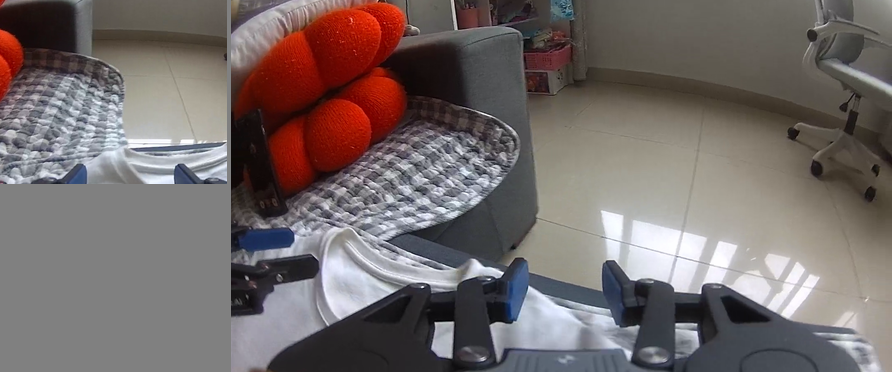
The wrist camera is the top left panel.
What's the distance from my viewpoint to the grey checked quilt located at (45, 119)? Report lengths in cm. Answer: 31.9 centimetres
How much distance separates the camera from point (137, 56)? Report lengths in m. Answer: 1.642 metres
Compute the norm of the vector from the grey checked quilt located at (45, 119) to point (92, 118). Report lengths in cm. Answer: 8.8 centimetres
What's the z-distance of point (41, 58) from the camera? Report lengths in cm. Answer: 47.8 centimetres
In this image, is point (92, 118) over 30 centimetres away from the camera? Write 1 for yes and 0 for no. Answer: 1
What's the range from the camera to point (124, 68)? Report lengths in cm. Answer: 145.7 centimetres
